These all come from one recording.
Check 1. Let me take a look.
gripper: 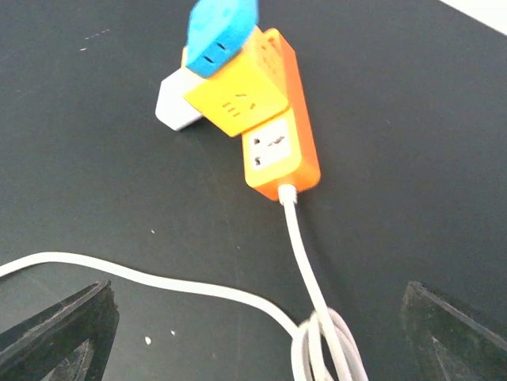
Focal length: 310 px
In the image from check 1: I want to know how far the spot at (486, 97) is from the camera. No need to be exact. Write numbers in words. Thirty-one centimetres.
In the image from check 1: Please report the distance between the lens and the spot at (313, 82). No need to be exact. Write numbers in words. Thirty-three centimetres.
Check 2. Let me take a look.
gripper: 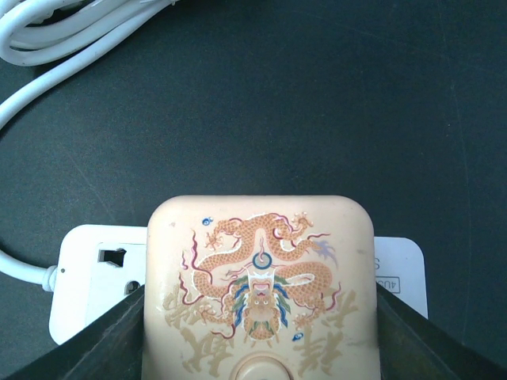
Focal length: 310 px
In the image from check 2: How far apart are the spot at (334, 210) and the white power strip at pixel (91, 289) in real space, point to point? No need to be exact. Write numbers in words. Ten centimetres.
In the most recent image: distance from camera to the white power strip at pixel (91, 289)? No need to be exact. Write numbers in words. Thirteen centimetres.
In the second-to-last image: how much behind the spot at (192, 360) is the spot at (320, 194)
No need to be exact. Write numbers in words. Six centimetres.
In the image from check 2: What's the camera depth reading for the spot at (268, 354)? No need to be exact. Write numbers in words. Seven centimetres.
